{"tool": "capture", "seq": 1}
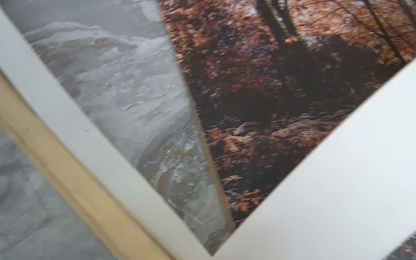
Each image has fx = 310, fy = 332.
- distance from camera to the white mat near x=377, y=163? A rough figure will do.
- 0.12 m
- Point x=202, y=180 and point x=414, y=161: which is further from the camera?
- point x=202, y=180
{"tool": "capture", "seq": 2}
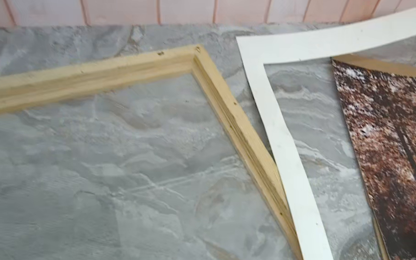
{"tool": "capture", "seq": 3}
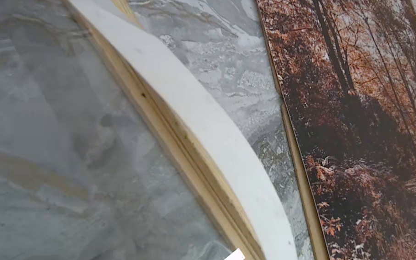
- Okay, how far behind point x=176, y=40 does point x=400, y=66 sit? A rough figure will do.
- 0.12 m
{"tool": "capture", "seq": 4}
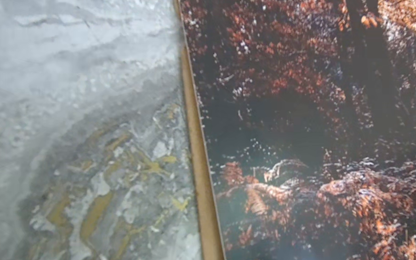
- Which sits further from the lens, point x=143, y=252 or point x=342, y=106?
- point x=342, y=106
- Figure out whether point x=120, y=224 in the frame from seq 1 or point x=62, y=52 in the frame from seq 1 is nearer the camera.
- point x=120, y=224 in the frame from seq 1
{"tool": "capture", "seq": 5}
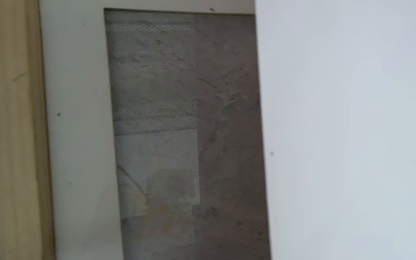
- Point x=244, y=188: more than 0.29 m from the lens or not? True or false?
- false
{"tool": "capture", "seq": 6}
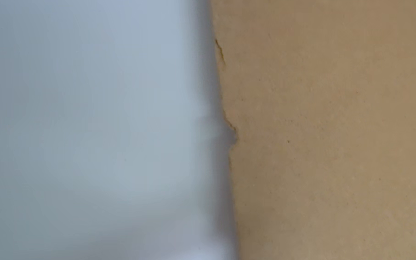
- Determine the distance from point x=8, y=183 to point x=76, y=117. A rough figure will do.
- 0.03 m
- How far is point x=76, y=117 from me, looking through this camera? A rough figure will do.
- 0.14 m
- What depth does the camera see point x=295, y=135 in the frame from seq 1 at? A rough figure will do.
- 0.21 m
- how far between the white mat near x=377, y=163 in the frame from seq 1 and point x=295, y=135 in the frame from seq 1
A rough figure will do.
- 0.09 m
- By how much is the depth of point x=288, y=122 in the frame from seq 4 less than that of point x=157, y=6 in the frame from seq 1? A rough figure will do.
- 0.15 m
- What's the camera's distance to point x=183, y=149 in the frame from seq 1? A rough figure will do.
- 0.21 m
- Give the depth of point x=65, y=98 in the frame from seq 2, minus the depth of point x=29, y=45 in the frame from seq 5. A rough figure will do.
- 0.18 m
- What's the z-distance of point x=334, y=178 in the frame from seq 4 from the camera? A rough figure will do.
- 0.12 m
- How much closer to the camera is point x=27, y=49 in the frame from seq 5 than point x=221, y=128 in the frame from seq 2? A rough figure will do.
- 0.18 m
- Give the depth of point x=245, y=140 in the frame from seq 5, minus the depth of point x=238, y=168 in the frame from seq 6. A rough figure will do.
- 0.03 m
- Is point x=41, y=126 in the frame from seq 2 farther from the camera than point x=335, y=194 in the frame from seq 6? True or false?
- true
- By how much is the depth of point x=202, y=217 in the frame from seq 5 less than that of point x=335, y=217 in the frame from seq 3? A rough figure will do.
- 0.05 m
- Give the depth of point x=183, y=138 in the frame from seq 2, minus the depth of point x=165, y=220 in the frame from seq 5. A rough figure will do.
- 0.16 m
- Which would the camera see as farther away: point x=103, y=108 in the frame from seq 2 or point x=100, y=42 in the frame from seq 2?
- point x=100, y=42 in the frame from seq 2
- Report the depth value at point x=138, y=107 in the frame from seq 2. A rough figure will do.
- 0.34 m
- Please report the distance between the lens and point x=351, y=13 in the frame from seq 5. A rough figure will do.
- 0.15 m
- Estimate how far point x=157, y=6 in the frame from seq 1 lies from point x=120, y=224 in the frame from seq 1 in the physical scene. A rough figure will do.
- 0.16 m
